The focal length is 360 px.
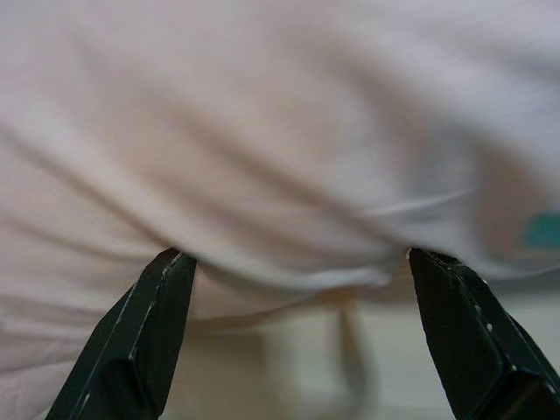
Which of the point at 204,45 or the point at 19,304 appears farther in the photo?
the point at 19,304

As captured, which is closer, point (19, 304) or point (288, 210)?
point (288, 210)

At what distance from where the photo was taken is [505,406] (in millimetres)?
68

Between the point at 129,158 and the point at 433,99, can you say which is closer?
the point at 433,99

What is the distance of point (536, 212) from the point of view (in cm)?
8.3

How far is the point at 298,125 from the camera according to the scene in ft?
0.254

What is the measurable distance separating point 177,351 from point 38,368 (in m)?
0.070

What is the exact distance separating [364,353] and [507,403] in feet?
0.362

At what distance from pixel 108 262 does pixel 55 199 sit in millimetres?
22

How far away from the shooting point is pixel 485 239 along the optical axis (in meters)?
0.092

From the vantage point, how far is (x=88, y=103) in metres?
0.092

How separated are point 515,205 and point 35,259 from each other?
12.9 centimetres

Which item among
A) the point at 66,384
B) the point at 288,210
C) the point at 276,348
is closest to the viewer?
the point at 66,384

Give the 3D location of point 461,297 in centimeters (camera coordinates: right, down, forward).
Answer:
(4.0, 2.0, 8.0)

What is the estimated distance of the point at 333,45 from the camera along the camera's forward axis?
71mm

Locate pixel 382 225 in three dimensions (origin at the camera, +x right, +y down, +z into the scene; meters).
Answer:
(0.025, 0.004, 0.088)

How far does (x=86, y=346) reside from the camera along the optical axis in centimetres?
6.9

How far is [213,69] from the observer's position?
0.258 ft

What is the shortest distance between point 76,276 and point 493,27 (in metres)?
0.121

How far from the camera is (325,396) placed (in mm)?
178

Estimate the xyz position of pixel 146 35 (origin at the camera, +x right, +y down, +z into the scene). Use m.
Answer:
(-0.031, -0.041, 0.083)

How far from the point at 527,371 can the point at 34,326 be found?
13.3cm

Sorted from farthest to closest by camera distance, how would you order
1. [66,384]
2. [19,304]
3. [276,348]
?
[276,348]
[19,304]
[66,384]
